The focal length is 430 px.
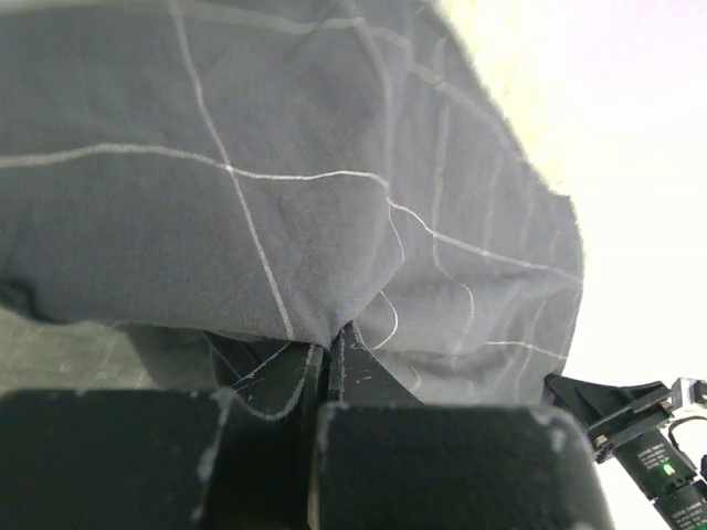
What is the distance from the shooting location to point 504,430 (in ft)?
0.105

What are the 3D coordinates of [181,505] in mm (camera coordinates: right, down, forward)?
(-12, 17, 30)

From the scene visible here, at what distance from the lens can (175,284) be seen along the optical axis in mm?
152

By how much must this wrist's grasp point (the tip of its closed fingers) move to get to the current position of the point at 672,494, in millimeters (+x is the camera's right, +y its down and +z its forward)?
(332, 213, 287)

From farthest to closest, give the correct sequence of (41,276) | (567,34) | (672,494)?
(567,34) → (672,494) → (41,276)

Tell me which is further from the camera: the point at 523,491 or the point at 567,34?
the point at 567,34

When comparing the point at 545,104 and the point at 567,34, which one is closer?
the point at 567,34

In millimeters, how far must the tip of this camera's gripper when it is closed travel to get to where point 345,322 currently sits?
15

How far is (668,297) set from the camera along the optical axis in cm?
86.2

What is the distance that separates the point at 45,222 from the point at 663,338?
1004mm

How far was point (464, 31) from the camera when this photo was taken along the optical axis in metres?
0.437

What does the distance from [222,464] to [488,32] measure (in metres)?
0.539

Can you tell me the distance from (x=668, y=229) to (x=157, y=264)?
872mm

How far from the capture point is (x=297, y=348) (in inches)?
4.14

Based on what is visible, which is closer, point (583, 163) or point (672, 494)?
point (672, 494)

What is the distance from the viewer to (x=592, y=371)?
874 millimetres

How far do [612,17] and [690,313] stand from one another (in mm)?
637

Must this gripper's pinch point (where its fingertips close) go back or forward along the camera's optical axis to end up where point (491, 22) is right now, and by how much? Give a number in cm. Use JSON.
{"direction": "forward", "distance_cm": 32.2}

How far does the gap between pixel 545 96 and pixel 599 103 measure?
7.0 cm

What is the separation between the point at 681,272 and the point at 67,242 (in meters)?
1.043

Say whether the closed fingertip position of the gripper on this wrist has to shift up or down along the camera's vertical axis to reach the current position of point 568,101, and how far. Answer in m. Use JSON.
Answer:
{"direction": "up", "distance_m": 0.249}

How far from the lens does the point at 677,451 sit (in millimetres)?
485

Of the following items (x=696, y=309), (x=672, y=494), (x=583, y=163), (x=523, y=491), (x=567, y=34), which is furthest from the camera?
(x=696, y=309)

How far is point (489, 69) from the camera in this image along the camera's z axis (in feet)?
1.599

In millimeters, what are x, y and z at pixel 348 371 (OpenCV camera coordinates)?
(-1, 22, 90)

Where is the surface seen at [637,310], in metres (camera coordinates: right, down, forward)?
(0.590, 0.089, 0.882)

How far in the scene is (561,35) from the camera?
510mm
